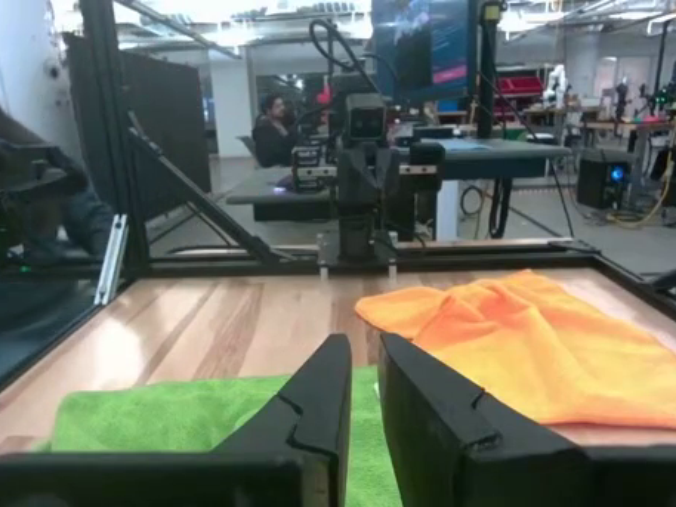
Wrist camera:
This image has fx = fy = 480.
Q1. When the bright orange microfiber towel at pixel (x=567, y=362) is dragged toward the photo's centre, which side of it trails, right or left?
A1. right

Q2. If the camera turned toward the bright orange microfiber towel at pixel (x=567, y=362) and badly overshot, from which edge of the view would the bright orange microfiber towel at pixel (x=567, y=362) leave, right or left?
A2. left

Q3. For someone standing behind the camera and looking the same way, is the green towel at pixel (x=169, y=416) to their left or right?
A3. left

